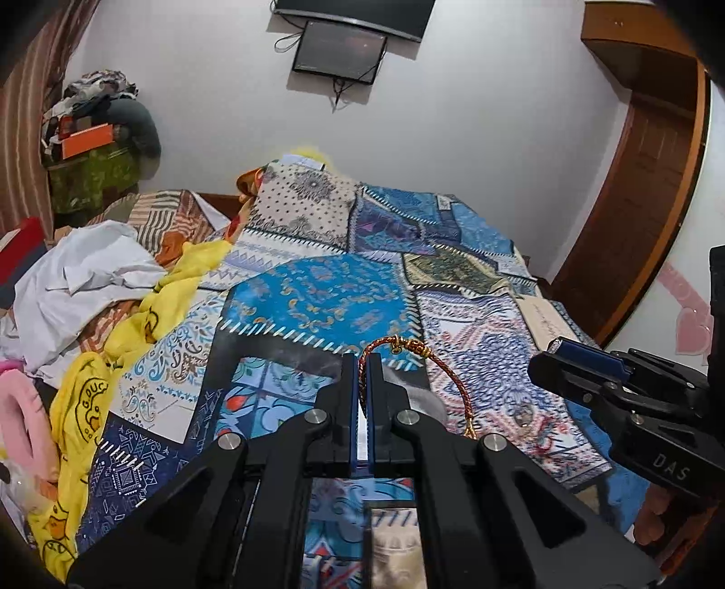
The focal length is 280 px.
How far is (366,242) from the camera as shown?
24.79 inches

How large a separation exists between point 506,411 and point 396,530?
0.473ft

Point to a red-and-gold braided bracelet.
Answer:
(447, 374)

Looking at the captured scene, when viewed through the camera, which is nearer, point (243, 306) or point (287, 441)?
point (287, 441)

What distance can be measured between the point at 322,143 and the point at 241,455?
1474mm

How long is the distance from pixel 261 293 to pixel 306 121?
1263mm

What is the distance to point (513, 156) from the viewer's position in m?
1.398

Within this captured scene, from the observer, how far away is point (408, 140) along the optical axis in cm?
131.7

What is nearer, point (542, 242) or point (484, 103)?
point (484, 103)

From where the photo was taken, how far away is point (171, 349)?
0.225 metres

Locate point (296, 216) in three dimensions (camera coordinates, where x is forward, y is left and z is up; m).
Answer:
(0.556, 0.139, 0.158)

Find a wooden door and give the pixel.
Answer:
(644,190)

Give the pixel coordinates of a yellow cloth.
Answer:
[136, 325]

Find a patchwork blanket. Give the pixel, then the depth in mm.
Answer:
(326, 307), 318 mm

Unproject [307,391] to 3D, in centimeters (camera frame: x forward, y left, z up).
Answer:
(23.3, 4.9, -8.8)

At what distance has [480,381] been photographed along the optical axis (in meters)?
0.258

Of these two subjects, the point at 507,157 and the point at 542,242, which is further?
the point at 542,242

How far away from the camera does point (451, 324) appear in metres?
0.357

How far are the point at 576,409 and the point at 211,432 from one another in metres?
0.365

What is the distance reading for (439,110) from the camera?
121.6 cm

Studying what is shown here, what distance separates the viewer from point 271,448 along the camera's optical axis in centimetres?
6.5
